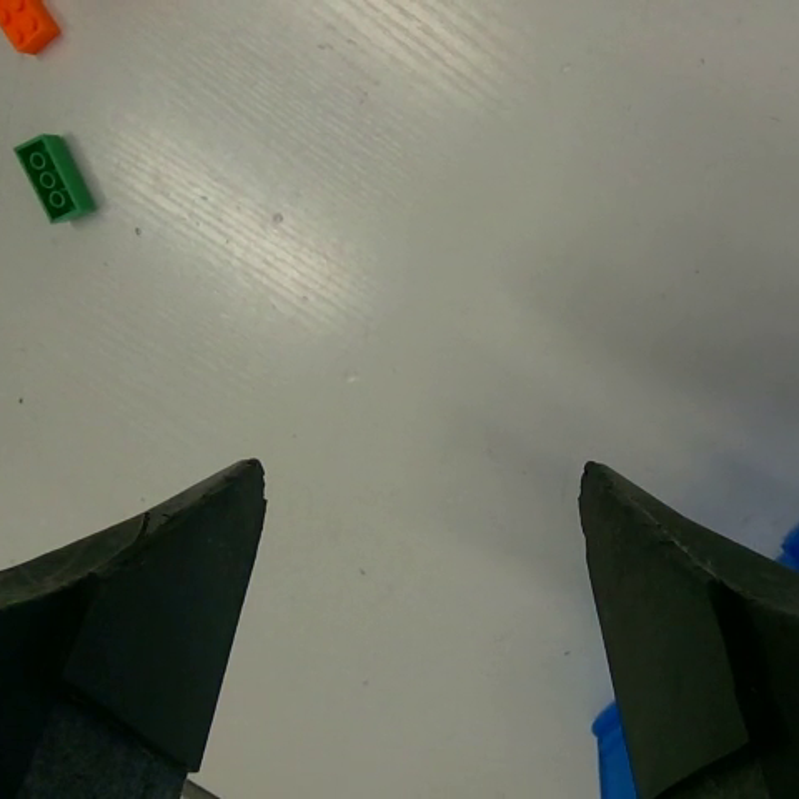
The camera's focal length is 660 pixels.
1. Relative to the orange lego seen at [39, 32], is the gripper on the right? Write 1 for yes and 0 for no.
1
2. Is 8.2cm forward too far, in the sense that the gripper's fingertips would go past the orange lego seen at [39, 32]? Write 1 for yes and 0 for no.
0
